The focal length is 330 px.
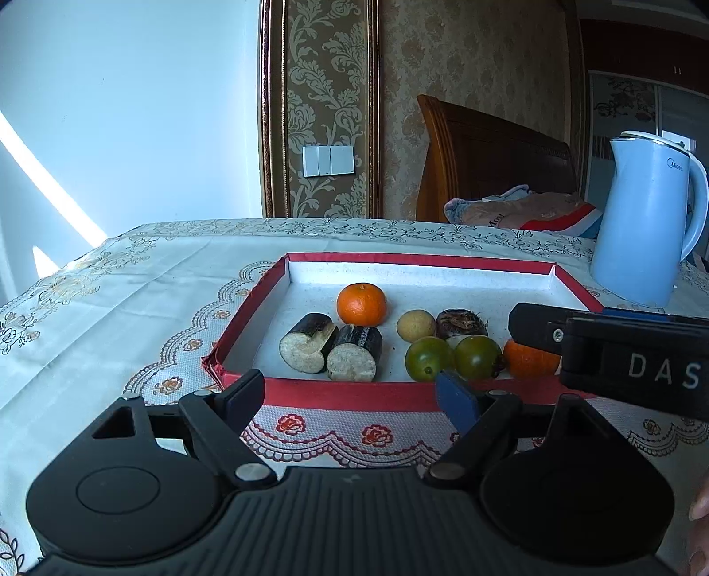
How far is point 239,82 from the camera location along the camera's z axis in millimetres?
722

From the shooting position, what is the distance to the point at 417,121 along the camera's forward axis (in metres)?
1.14

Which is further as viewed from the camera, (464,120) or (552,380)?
(464,120)

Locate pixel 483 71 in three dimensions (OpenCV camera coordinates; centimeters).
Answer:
(65.4, -110.3, 126.7)

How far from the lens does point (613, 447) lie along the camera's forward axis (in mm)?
54

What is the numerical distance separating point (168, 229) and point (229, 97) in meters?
0.41

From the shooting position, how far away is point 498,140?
1358mm

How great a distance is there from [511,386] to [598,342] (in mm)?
103

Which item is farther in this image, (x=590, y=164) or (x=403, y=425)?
(x=590, y=164)

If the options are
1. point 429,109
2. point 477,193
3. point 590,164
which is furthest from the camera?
point 590,164

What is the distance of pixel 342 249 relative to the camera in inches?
18.42

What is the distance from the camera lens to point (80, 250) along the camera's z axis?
0.67 metres

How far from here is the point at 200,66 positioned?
65.6 centimetres

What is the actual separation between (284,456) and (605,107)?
3957mm

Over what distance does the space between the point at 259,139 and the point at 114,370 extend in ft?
2.43

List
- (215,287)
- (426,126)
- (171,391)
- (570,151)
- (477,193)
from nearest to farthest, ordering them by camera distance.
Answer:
(171,391), (215,287), (426,126), (477,193), (570,151)

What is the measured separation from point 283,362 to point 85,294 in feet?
1.06

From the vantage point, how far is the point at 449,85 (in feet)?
3.85

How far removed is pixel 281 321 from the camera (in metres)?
0.29

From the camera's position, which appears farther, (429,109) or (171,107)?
(429,109)

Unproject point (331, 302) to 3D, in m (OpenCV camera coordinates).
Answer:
(-0.019, 0.008, 0.327)

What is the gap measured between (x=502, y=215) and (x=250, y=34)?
0.97 m

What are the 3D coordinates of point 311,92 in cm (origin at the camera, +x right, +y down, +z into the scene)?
(-11.2, -57.7, 81.8)
